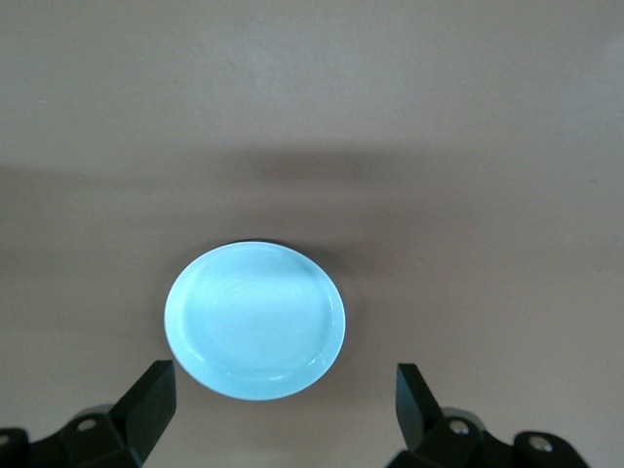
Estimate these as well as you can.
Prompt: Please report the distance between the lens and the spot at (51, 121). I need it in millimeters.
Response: 340 mm

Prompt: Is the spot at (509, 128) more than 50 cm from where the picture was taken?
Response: No

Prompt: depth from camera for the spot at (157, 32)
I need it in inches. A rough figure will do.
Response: 13 in

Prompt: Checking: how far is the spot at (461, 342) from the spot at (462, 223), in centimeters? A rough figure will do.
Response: 14 cm

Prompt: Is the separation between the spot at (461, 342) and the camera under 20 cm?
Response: No

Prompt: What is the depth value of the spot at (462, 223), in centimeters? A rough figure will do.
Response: 38 cm

